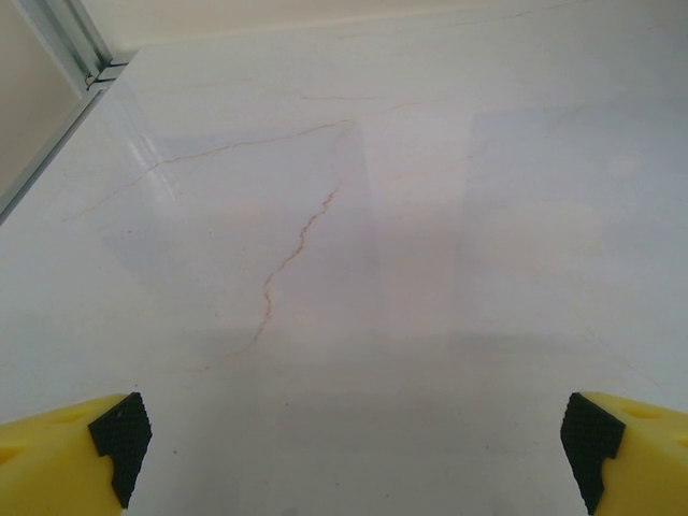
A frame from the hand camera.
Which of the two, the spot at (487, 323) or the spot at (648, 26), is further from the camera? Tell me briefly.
The spot at (648, 26) is deeper.

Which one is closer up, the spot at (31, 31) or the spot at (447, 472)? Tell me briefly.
The spot at (447, 472), I think.

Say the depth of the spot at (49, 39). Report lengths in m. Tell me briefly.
Roughly 0.396 metres.

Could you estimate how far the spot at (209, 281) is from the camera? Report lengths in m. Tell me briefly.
Roughly 0.206 metres.

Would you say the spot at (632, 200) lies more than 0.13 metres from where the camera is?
yes

